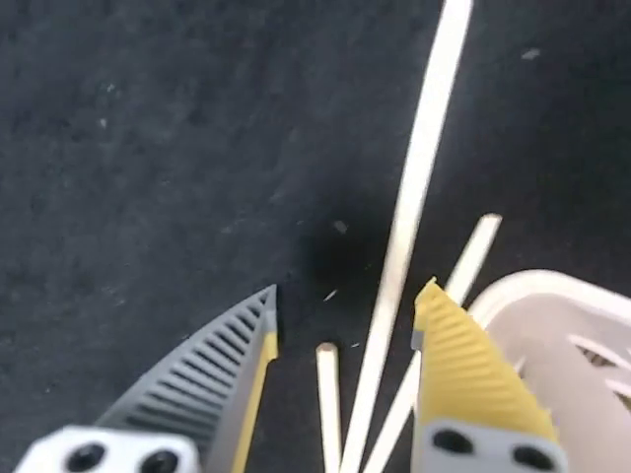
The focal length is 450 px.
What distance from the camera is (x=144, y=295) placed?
139 millimetres

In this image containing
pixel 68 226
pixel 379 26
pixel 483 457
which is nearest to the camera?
pixel 483 457

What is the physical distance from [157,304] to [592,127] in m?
0.13

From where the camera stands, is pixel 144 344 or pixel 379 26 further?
pixel 144 344

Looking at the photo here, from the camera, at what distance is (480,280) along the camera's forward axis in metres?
0.13

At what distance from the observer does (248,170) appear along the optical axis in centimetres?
12.0

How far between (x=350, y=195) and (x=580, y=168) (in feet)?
0.20

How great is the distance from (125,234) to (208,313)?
35 mm

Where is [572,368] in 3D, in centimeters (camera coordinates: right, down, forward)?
(6.7, 3.4, 11.3)

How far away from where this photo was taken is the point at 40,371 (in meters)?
0.15

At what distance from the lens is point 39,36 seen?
0.11 meters

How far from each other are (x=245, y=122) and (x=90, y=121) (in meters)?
0.04

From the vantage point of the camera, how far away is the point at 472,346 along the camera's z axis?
0.335 ft

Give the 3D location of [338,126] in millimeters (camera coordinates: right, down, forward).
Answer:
(9, -27, 114)

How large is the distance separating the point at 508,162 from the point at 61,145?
0.12m

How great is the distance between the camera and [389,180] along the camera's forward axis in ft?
0.39

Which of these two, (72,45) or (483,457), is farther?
(72,45)

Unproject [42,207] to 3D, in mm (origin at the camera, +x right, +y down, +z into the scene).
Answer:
(-73, -7, 126)

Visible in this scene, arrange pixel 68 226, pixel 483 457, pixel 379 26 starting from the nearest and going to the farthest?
1. pixel 483 457
2. pixel 379 26
3. pixel 68 226

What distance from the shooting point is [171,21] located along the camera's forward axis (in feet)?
0.34

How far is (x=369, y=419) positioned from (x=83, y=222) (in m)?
0.12

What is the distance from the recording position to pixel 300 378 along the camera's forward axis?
6.05 inches

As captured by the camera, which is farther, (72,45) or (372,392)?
(372,392)
